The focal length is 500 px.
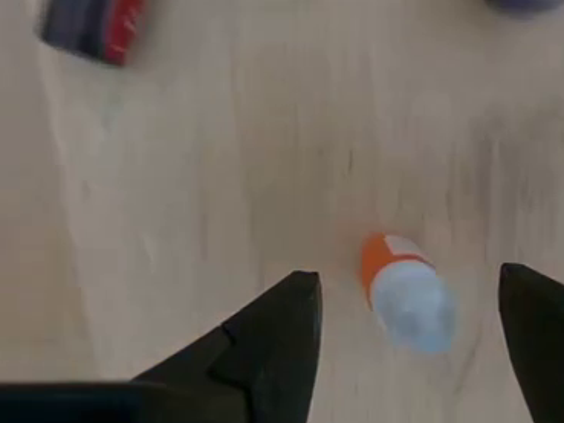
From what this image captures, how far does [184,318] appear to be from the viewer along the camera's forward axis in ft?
0.446

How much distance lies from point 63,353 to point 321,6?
0.110 meters

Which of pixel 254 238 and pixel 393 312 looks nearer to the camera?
pixel 393 312

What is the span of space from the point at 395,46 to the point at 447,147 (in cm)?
2.9

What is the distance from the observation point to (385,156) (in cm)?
12.4

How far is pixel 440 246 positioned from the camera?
128mm

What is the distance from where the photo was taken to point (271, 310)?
8.1 cm

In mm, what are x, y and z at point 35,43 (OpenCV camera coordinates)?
(-56, -39, 124)

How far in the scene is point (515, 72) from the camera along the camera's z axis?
0.118 m

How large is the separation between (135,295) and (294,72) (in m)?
0.070

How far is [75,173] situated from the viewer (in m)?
0.130

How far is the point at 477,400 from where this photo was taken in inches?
5.37

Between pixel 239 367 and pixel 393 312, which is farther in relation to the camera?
pixel 393 312

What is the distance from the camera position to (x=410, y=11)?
11.7 centimetres

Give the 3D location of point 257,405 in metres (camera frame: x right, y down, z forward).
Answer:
(-0.003, 0.024, 0.063)

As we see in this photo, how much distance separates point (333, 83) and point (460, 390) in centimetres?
9.3

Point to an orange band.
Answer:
(373, 258)

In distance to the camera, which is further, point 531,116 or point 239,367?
point 531,116
